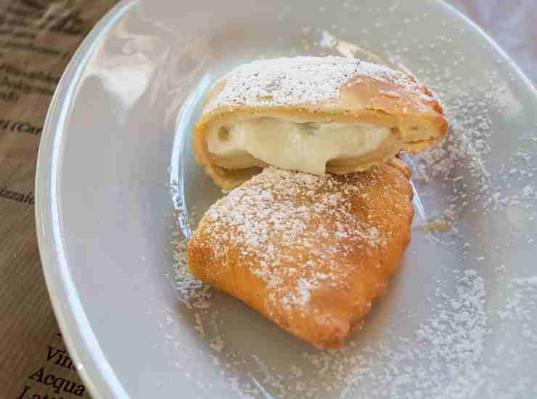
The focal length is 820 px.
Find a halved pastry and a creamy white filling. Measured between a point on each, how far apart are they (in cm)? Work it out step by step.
Halved pastry: pixel (311, 117), depth ≈ 27.3 cm
Creamy white filling: pixel (293, 142), depth ≈ 28.1 cm
Gap across the image ≈ 0.9 cm
Depth gap = 28.1 - 27.3 = 0.8 cm
Total distance = sqrt(gap across the image^2 + depth gap^2) = sqrt(0.9^2 + 0.8^2) = 1.2 cm
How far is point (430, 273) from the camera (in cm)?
27.7
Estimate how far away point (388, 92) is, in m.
0.27
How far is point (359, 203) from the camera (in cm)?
27.0
